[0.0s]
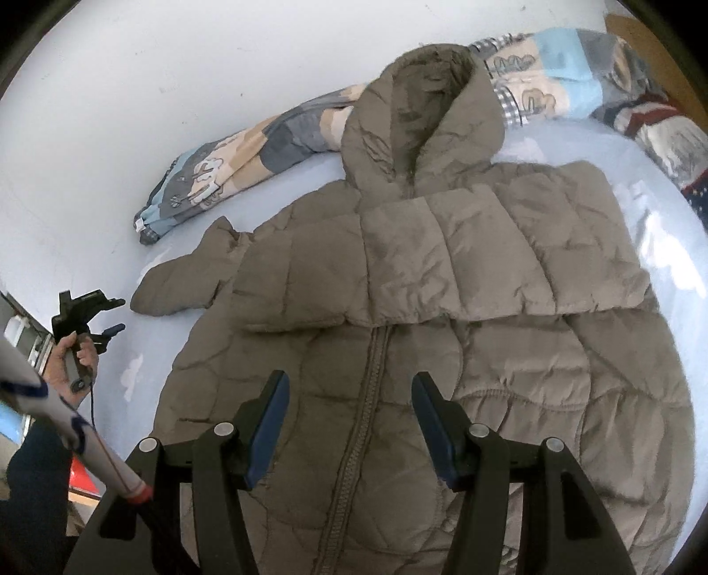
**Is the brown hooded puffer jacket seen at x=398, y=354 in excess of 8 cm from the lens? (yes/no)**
Yes.

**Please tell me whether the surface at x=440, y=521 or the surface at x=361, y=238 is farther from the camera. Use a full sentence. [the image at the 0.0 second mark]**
Comparing the surface at x=440, y=521 with the surface at x=361, y=238, the object at greater depth is the surface at x=361, y=238.

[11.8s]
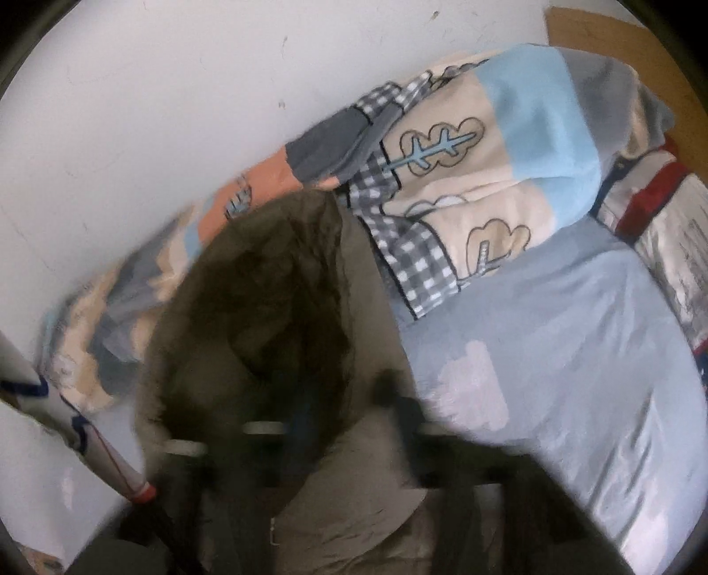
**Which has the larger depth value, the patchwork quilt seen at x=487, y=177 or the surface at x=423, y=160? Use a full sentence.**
Depth comparison of the patchwork quilt seen at x=487, y=177 and the surface at x=423, y=160: the farther is the surface at x=423, y=160.

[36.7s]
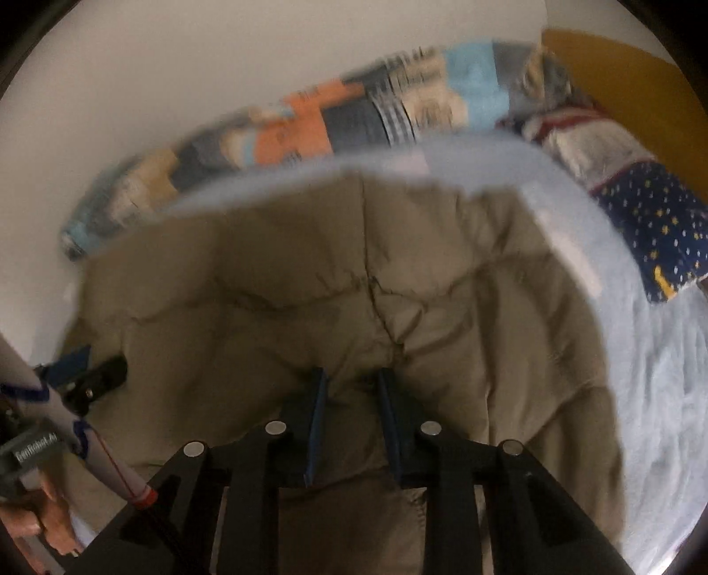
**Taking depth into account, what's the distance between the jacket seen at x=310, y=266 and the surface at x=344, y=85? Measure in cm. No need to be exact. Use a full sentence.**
The Euclidean distance from the jacket seen at x=310, y=266 to the surface at x=344, y=85 measures 66 cm.

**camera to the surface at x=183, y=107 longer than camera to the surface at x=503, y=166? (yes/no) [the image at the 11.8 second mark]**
Yes.

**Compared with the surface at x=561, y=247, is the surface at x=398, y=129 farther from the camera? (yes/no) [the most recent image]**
Yes.

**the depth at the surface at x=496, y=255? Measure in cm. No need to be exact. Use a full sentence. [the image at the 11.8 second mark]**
Along the camera's viewing axis, the surface at x=496, y=255 is 25 cm out.

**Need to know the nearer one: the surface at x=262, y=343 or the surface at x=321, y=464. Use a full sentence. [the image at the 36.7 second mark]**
Depth-wise, of the surface at x=262, y=343 and the surface at x=321, y=464, the nearer is the surface at x=321, y=464.

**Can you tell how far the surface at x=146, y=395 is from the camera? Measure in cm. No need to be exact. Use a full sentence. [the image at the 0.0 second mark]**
From the lens, the surface at x=146, y=395 is about 33 cm away.

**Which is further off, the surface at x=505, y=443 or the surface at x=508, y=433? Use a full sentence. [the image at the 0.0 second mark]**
Of the surface at x=505, y=443 and the surface at x=508, y=433, the one with the larger depth is the surface at x=508, y=433.

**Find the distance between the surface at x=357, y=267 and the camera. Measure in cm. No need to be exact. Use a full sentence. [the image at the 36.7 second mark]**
From the lens, the surface at x=357, y=267 is about 15 cm away.

